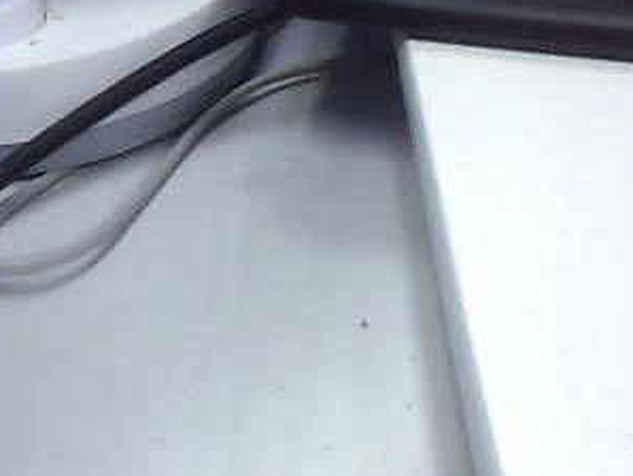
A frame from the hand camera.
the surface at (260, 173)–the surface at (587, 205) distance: 5.3 inches
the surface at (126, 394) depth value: 10.5 inches
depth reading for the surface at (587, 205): 9.5 inches
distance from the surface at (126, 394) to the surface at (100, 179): 4.1 inches
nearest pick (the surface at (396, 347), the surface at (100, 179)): the surface at (396, 347)
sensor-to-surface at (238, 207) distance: 13.0 inches
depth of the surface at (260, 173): 13.6 inches
